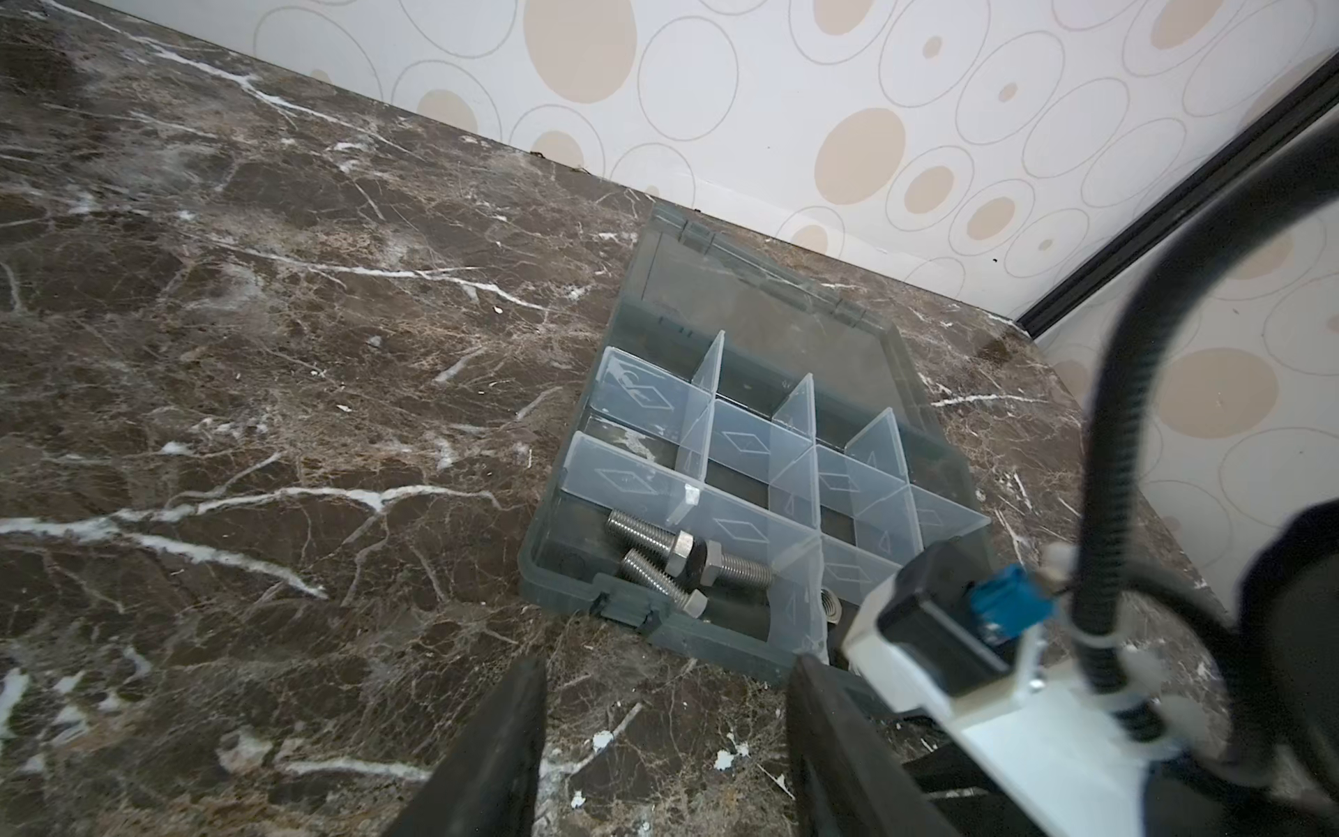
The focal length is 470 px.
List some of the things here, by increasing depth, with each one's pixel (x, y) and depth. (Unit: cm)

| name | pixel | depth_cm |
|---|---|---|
| silver metal bolt | [635, 566] | 25.7 |
| silver metal bolt | [674, 549] | 26.1 |
| silver metal bolt | [719, 565] | 26.6 |
| clear plastic organizer box | [844, 522] | 35.4 |

